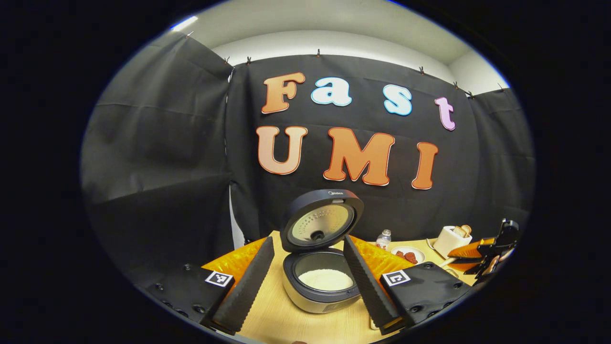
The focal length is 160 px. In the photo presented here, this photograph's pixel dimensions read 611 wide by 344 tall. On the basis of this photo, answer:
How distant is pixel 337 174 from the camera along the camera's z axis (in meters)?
0.782

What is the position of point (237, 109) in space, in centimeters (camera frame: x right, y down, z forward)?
(-45.0, -48.5, 86.2)

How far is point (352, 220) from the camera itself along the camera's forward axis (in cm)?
41.1

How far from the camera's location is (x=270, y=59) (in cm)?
77.5

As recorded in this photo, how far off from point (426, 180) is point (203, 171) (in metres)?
1.287

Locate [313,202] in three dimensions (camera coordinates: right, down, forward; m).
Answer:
(0.017, 0.066, 0.306)

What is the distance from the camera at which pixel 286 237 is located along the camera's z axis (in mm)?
354

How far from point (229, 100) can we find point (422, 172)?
1.341m

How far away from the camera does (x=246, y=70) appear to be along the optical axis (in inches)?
31.90

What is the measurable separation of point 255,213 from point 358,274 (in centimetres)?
103.5

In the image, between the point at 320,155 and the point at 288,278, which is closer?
the point at 288,278

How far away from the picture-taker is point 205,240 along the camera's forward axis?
690 millimetres

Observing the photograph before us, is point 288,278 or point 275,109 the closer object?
point 288,278

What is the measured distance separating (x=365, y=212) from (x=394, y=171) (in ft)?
0.983

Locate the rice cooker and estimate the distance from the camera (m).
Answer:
(319, 282), 0.353 m

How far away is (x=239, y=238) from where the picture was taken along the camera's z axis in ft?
3.255

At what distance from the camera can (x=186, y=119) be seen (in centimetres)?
56.2

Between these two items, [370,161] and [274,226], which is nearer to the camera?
[370,161]
